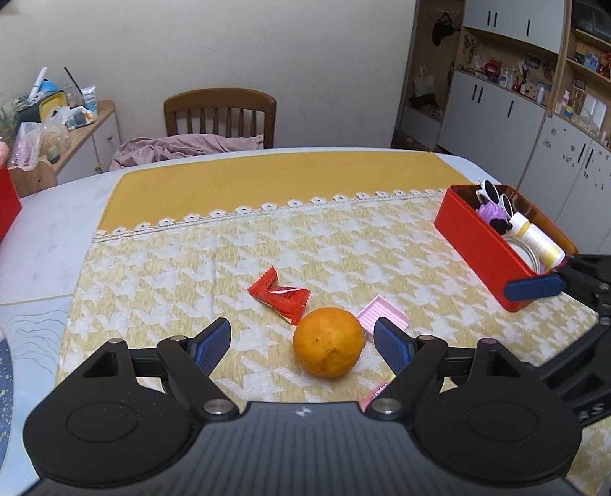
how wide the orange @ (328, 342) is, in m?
Probably around 0.052 m.
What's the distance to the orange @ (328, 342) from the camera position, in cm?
Looks like 18.9 cm.
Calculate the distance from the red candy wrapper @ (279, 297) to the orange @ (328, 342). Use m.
Straight line: 0.079 m.
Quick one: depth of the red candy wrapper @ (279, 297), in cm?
25.5 cm, roughly.
